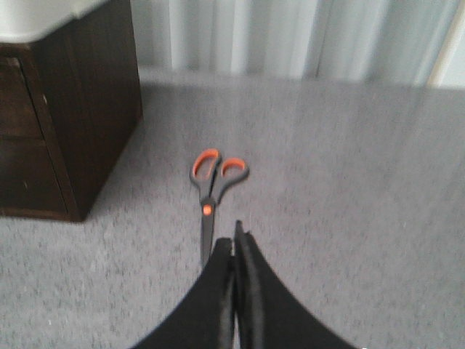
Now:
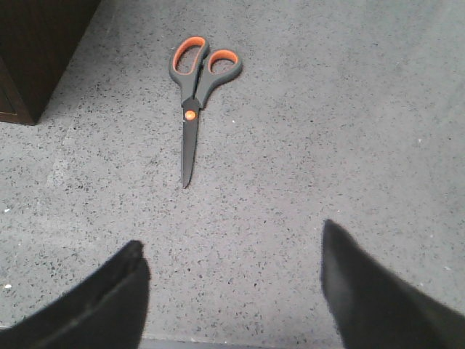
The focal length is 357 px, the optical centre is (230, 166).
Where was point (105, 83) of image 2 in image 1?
[139, 189]
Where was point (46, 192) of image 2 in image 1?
[90, 277]
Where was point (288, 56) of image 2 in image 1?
[286, 161]
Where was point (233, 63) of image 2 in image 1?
[241, 168]
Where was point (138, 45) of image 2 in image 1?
[164, 158]
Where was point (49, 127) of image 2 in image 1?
[93, 225]
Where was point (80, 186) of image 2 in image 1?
[117, 271]
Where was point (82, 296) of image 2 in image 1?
on the gripper
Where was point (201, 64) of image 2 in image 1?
[215, 170]
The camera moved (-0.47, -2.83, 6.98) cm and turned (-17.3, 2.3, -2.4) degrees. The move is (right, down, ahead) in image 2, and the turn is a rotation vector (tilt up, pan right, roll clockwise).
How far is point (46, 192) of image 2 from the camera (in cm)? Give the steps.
In image 1: (90, 277)
Lens distortion: small
With the camera's turn undone = (90, 277) rotated by (17.3, -2.3, 2.4) degrees = (77, 161)
Parallax in x = 77 - 46 = 31 px
Pixels from centre = 77 - 230 = -153 px
Depth = (focal length × move right - pixels from centre × move ahead) / parallax = (357 × (-0.47) - (-153) × 6.98) / 31 = (-167.79 - (-1067.94)) / 31 = 900.15 / 31 = 29.0 cm
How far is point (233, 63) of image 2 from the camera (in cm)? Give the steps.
In image 1: (241, 168)
Lens distortion: small
With the camera's turn undone = (241, 168) rotated by (17.3, -2.3, 2.4) degrees = (229, 57)
Parallax in y = 57 - 63 = -6 px, too small to triangulate
Estimated depth ≈ 41.2 cm
